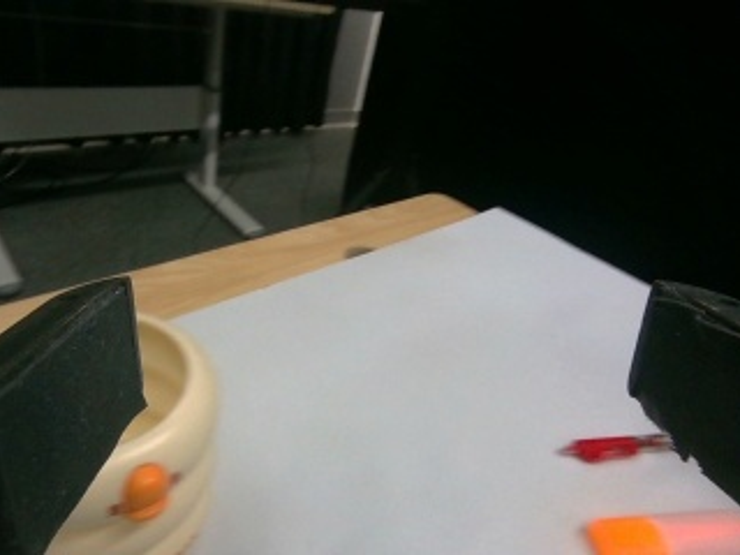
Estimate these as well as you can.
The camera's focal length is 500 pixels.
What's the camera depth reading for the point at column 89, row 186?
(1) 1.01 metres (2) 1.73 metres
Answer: (2) 1.73 metres
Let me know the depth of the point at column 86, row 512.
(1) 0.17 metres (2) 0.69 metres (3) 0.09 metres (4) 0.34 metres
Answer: (1) 0.17 metres
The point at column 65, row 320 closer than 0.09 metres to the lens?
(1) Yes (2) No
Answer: (1) Yes
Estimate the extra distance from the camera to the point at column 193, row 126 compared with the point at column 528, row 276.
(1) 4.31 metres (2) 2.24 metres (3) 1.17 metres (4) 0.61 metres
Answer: (3) 1.17 metres
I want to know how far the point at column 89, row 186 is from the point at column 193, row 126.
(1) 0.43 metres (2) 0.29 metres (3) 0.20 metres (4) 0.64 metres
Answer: (1) 0.43 metres
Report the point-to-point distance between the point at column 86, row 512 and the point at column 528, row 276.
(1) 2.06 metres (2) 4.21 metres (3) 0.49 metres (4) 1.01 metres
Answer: (3) 0.49 metres
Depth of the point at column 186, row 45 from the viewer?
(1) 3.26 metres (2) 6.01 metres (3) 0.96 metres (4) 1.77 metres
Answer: (4) 1.77 metres
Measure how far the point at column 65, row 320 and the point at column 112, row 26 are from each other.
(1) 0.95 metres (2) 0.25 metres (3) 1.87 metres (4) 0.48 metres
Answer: (3) 1.87 metres
